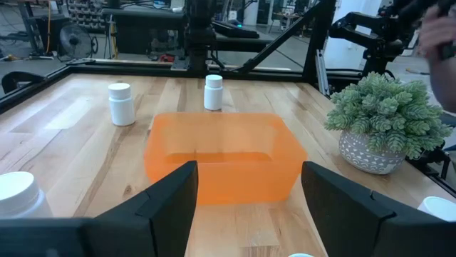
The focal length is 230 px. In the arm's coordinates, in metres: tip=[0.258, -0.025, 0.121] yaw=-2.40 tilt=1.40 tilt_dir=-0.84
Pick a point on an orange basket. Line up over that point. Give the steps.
Orange basket: pixel (244, 147)
Going straight down, the gripper lands: below the image
Gap right in the image ≈ 0.025 m
Gap up in the image ≈ 0.228 m
Image right, in the arm's axes = (cos(yaw), sin(yaw)) = (cos(-2.40), sin(-2.40)) = (-0.737, -0.675)
Image up, in the arm's axes = (-sin(yaw), cos(yaw)) = (0.675, -0.737)
Move = gap right × image right + gap up × image up = 0.025 × (-0.737, -0.675) + 0.228 × (0.675, -0.737) = (0.135, -0.185) m
Target = tip + move = (0.258, -0.025) + (0.135, -0.185) = (0.393, -0.210) m
Length of the move = √(0.135² + (-0.185)²) = 0.229 m
Lined up before moving (within 0.02 m)? 0.229 ≥ 0.02, so no
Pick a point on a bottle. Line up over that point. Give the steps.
Bottle: pixel (121, 100)
Going straight down, the gripper lands: below the image
Gap right in the image ≈ -0.198 m
Gap up in the image ≈ 0.296 m
Image right, in the arm's axes = (cos(yaw), sin(yaw)) = (cos(-2.40), sin(-2.40)) = (-0.737, -0.675)
Image up, in the arm's axes = (-sin(yaw), cos(yaw)) = (0.675, -0.737)
Move = gap right × image right + gap up × image up = -0.198 × (-0.737, -0.675) + 0.296 × (0.675, -0.737) = (0.346, -0.085) m
Target = tip + move = (0.258, -0.025) + (0.346, -0.085) = (0.604, -0.110) m
Length of the move = √(0.346² + (-0.085)²) = 0.356 m
Lined up before moving (within 0.02 m)? 0.356 ≥ 0.02, so no
